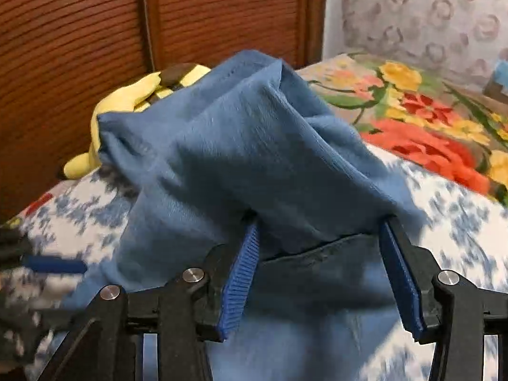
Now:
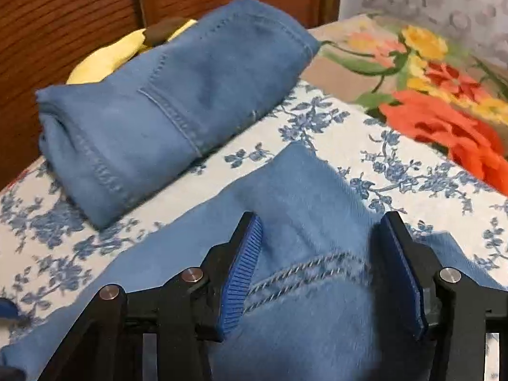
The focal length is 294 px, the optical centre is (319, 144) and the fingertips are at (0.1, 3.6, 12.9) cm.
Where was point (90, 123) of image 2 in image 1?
[151, 137]
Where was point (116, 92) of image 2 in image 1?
[163, 118]
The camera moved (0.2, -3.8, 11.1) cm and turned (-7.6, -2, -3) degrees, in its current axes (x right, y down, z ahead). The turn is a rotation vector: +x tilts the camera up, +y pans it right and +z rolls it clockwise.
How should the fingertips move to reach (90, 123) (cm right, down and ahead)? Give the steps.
Same point in image 1: (151, 137)
Lens distortion: too large to triangulate
Depth by eye: about 17.4 cm
Right of the camera: about -17.5 cm
Down from the camera: about -1.5 cm
From the fingertips = (right, down, depth) - fingertips = (-17.5, -1.5, 17.4) - (0.1, 3.6, 12.9) = (-17.6, -5.1, 4.5) cm
Would closing now pinch that exact spot? no
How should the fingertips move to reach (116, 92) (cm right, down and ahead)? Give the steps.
Same point in image 1: (163, 118)
Lens distortion: too large to triangulate
Depth by eye: about 21.2 cm
Right of the camera: about -17.9 cm
Down from the camera: about -4.5 cm
From the fingertips = (right, down, depth) - fingertips = (-17.9, -4.5, 21.2) - (0.1, 3.6, 12.9) = (-18.0, -8.1, 8.3) cm
Would closing now pinch that exact spot? no
